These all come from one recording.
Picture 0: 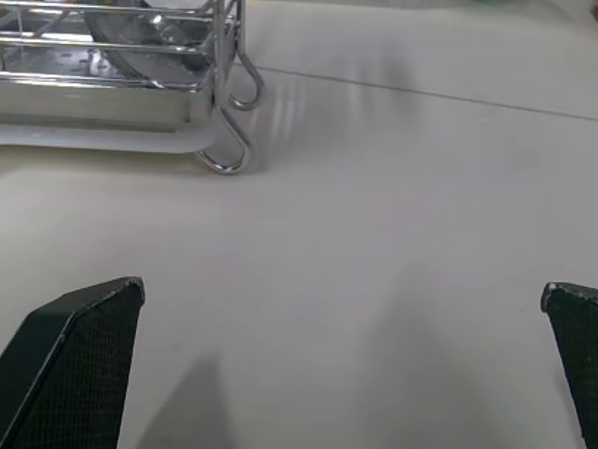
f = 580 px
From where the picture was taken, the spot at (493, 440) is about 0.106 m away.
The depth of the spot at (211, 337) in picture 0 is 0.123 m.
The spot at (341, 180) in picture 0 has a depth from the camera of 0.187 m.
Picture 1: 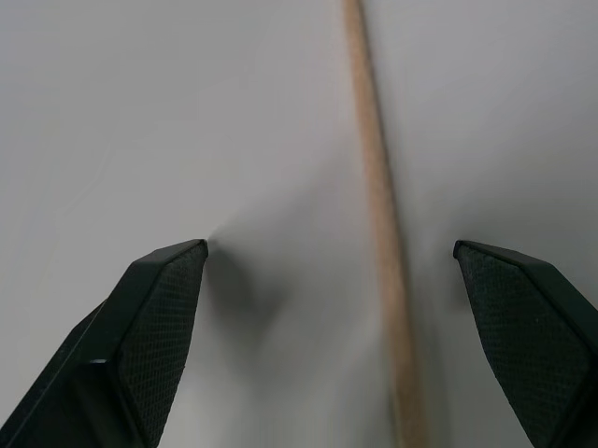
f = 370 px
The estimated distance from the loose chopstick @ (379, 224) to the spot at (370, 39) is 0.062 m.
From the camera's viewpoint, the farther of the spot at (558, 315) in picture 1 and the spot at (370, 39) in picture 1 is the spot at (370, 39) in picture 1.
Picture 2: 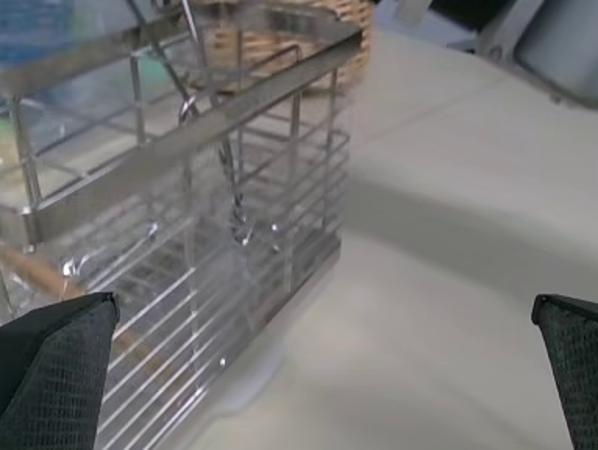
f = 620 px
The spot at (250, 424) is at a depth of 0.265 m.
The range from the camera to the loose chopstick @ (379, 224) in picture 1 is 0.104 m.
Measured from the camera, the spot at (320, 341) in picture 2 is 0.314 m away.
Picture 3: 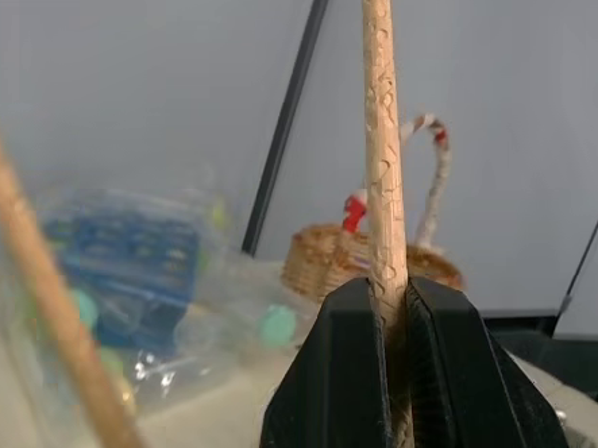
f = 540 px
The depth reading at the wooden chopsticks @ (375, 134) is 0.096 m.
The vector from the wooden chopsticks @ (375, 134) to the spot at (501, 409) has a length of 0.054 m.
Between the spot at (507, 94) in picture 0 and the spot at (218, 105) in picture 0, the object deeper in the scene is the spot at (507, 94) in picture 0.
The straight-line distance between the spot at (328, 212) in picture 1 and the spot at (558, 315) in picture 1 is 0.060 m.
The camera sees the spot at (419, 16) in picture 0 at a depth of 0.381 m.
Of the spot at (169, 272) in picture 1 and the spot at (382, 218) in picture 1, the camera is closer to the spot at (169, 272) in picture 1.
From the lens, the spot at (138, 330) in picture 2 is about 0.224 m away.
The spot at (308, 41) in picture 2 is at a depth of 0.296 m.
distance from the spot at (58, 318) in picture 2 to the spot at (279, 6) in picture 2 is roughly 0.245 m
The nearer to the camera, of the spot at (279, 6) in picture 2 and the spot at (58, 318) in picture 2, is the spot at (58, 318) in picture 2.
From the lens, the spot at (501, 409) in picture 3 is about 0.060 m away.
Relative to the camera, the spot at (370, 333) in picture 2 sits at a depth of 0.320 m.
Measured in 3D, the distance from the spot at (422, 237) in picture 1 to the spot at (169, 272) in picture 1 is 0.067 m.
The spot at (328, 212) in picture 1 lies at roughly 0.107 m from the camera.
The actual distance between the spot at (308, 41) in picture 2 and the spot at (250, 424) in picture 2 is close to 0.178 m.
